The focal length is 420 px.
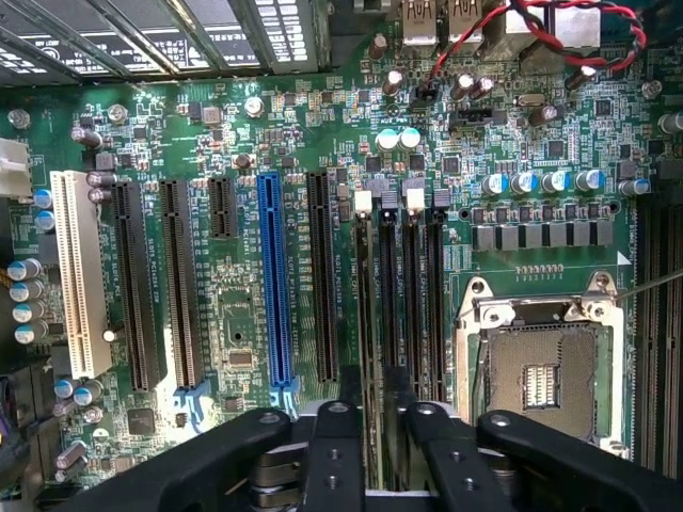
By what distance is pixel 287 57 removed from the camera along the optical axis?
0.16m

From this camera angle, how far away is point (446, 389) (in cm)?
18.8

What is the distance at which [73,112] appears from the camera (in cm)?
17.9

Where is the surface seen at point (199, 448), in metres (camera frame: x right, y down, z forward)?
(-0.030, 0.040, 0.090)

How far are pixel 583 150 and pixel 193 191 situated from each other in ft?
0.56

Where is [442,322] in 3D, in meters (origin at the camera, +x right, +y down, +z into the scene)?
(0.045, 0.027, 0.185)

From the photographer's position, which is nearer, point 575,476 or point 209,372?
point 575,476

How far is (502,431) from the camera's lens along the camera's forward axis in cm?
9.9

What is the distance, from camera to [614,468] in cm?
8.1

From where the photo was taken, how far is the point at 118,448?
192 millimetres

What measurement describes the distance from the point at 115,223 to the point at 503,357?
7.01 inches

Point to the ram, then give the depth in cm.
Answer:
(369,341), 18.8 cm

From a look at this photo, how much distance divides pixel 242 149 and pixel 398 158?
6.8 centimetres

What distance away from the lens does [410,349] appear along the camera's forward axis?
7.35 inches

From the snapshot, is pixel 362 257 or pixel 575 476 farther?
pixel 362 257

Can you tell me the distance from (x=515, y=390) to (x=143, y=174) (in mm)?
192

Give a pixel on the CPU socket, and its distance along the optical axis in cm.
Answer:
(540, 373), 18.9 cm

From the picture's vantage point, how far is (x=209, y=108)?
0.588ft
